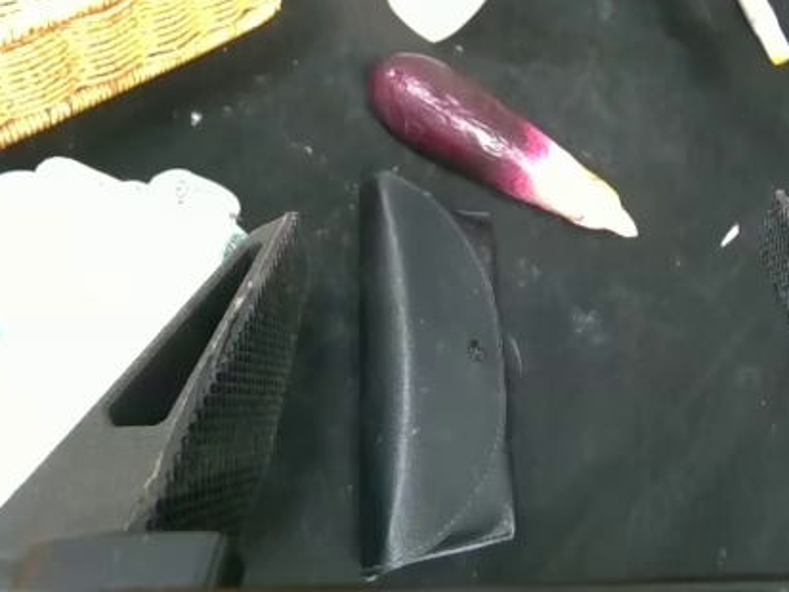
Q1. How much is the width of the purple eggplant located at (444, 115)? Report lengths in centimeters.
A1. Best guess: 3.9 cm.

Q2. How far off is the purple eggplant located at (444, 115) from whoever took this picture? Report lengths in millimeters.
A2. It's 322 mm away.

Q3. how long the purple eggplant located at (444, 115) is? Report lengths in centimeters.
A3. 17.7 cm end to end.

